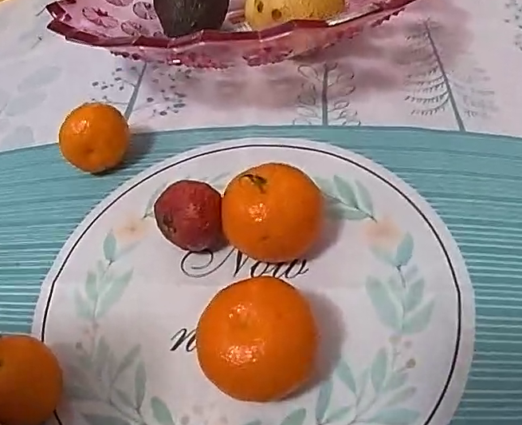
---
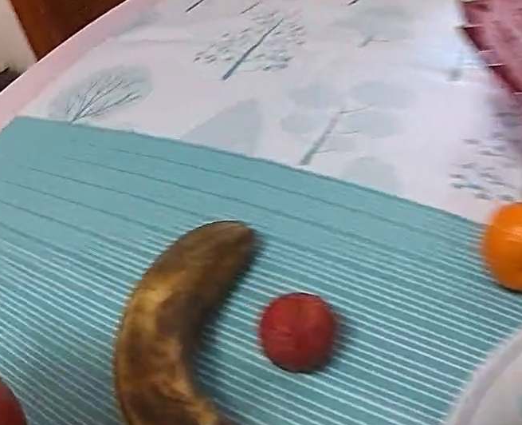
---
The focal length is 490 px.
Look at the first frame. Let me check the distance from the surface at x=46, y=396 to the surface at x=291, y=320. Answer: 4.1 inches
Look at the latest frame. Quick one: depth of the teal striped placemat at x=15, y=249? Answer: 10.9 inches
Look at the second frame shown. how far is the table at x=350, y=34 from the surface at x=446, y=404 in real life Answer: 12.5 inches
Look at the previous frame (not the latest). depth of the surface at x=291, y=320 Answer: 6.4 inches
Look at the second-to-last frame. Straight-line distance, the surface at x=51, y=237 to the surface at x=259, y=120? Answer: 5.4 inches
